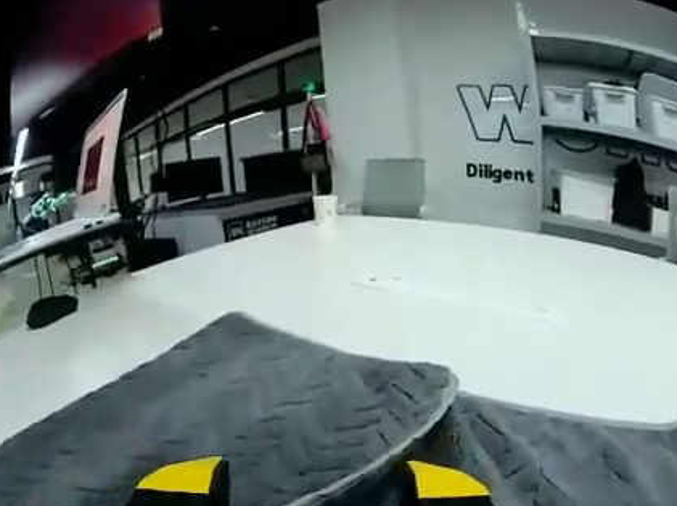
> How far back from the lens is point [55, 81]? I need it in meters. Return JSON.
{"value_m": 0.46}
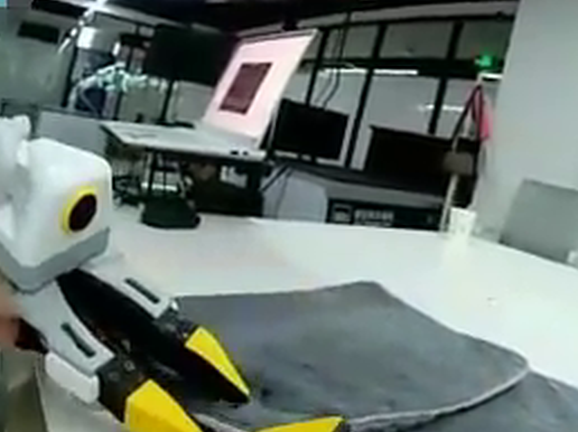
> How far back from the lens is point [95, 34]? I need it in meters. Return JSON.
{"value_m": 5.45}
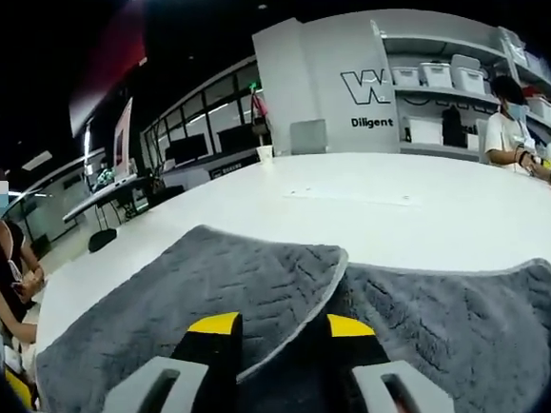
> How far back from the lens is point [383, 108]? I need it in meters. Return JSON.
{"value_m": 1.97}
